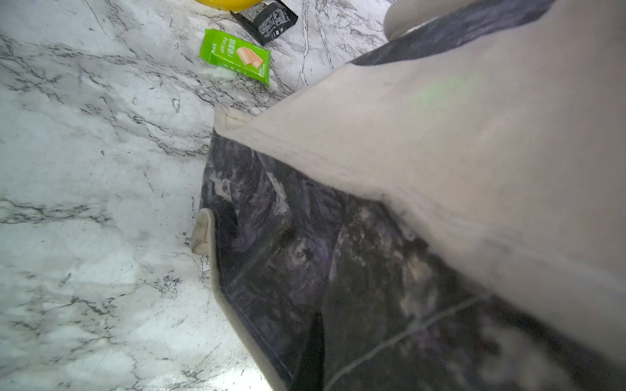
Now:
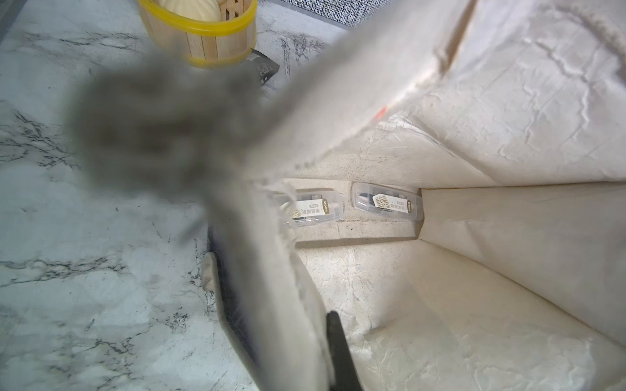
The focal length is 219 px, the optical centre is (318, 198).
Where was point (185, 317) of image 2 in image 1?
[177, 281]
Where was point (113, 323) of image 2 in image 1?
[93, 280]
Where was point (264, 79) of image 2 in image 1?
[279, 30]
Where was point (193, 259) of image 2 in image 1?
[189, 219]
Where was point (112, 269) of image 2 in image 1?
[94, 220]
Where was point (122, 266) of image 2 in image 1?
[107, 217]
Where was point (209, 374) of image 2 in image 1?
[200, 345]
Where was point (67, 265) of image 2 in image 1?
[40, 209]
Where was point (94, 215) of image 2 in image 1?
[75, 156]
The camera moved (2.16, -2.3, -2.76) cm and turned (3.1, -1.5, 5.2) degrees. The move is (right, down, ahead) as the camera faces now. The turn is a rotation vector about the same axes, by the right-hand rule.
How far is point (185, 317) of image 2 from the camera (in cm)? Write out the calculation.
Match in image 1: (177, 281)
Lens distortion: small, but non-square pixels can throw off triangulation
Depth by eye ≈ 23.7 cm
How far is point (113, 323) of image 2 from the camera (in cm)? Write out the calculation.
Match in image 1: (93, 280)
Lens distortion: small, but non-square pixels can throw off triangulation
Depth by eye ≈ 21.8 cm
